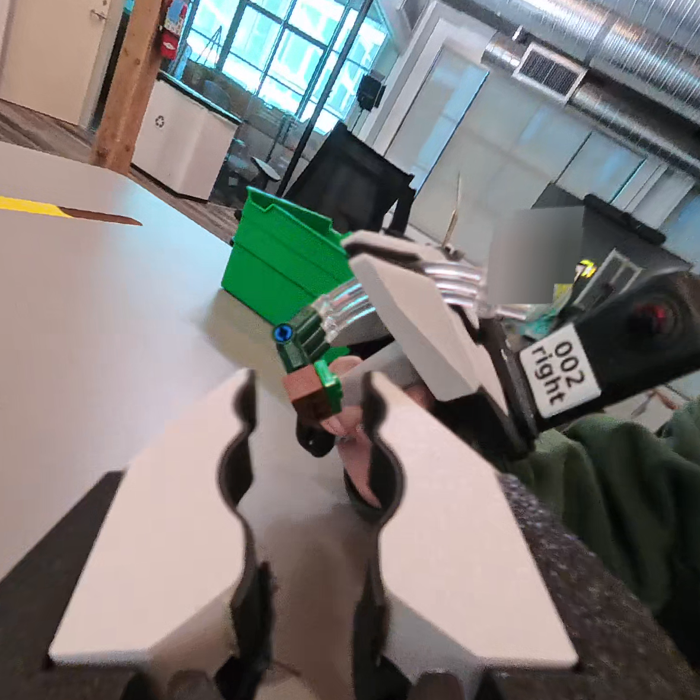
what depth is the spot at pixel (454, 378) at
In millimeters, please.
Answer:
It's about 164 mm away.
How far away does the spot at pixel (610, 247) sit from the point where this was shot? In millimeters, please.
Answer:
5362 mm.
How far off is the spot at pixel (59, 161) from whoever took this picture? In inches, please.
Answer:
I'd estimate 24.1 in.
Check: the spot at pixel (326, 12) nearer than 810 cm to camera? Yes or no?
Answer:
yes
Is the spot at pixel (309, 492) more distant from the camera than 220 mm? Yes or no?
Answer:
yes
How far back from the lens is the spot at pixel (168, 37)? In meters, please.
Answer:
It's 3.227 m away.
